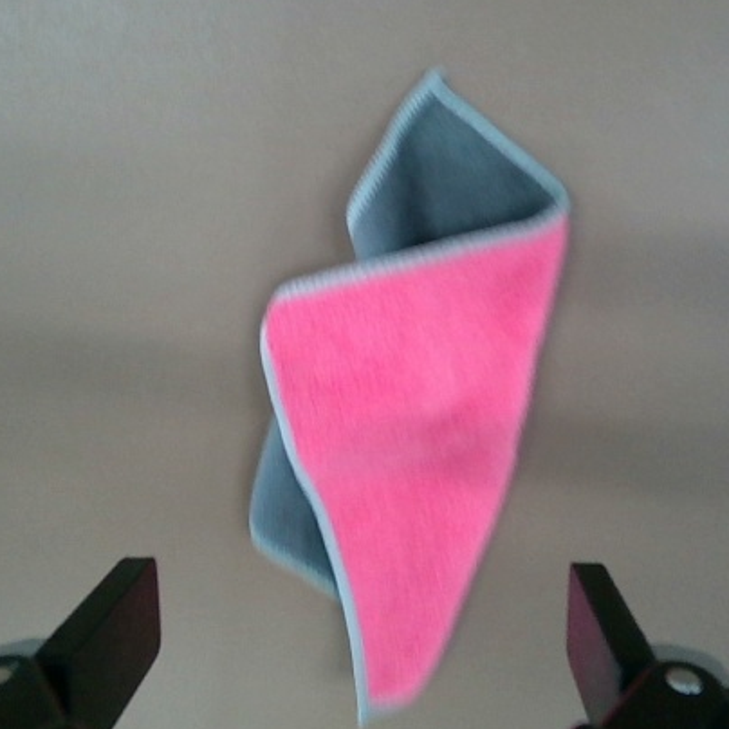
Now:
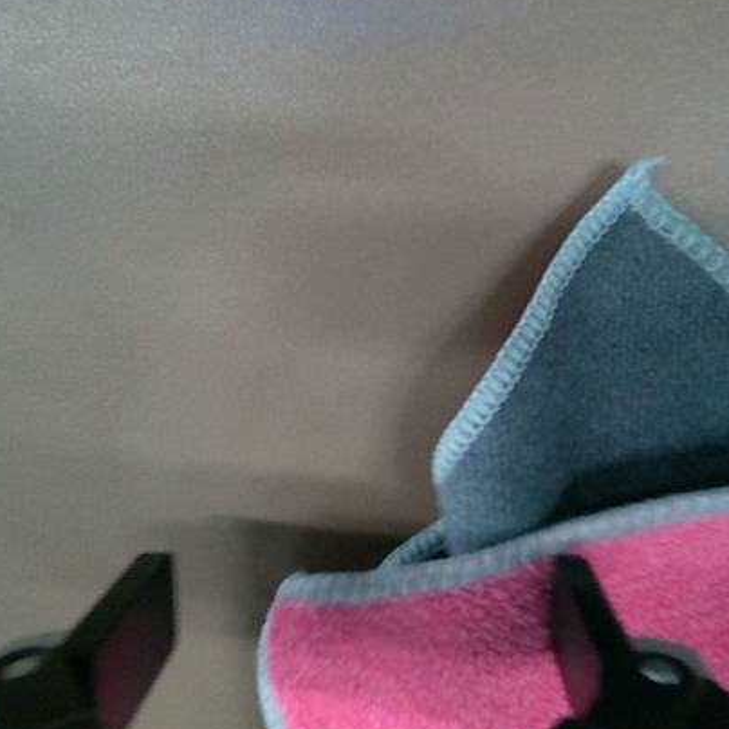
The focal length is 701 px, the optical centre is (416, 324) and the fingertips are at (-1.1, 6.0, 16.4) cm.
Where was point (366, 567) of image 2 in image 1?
[316, 273]
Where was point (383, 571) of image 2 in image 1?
[324, 274]
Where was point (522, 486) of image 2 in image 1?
[390, 233]
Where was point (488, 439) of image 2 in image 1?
[372, 207]
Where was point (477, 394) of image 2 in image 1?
[365, 181]
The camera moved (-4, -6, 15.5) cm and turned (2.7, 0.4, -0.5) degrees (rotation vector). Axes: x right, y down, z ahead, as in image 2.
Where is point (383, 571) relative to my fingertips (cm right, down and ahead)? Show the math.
Match in image 1: (324, 274)
Lens distortion: small
With the camera's turn undone = (324, 274) rotated by (-2.7, -0.4, 0.5) degrees = (320, 306)
Disparity in y = 306 - 571 = -265 px
Pixels from centre = 306 - 324 = -18 px
Depth = (focal length * move down - pixels from centre * move ahead) / disparity = (701 * (-6) - (-18) * 15.5) / (-265) = (-4206 - (-279)) / (-265) = -3927 / (-265) = 14.8 cm
Right of the camera = (x - centre x) * depth / focal length = (383 - 416) * 14.8 / 701 = -0.7 cm
Down from the camera = (y - centre y) * depth / focal length = (571 - 324) * 14.8 / 701 = 5.2 cm
From the fingertips = (right, down, depth) - fingertips = (-0.7, 5.2, 14.8) - (-1.1, 6.0, 16.4) = (0.4, -0.8, -1.6) cm
Between the fingers? yes
